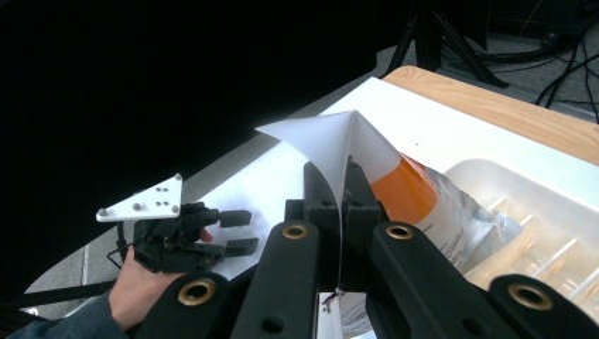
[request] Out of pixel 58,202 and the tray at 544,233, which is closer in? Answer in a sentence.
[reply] Measured from the camera, the closer of pixel 58,202 and the tray at 544,233 is the tray at 544,233.
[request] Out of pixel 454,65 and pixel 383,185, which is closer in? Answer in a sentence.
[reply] Measured from the camera, the closer of pixel 454,65 and pixel 383,185 is pixel 383,185.
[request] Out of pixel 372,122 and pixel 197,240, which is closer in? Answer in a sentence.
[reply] Measured from the camera, the closer of pixel 372,122 and pixel 197,240 is pixel 197,240.
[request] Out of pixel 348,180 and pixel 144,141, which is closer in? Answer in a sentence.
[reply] Measured from the camera, the closer of pixel 348,180 and pixel 144,141 is pixel 348,180.
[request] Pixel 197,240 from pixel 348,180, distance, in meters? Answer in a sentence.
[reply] The actual distance between pixel 197,240 and pixel 348,180 is close to 0.354 metres.
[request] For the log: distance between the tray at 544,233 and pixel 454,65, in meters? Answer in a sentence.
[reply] As the crow flies, the tray at 544,233 to pixel 454,65 is 1.461 metres.
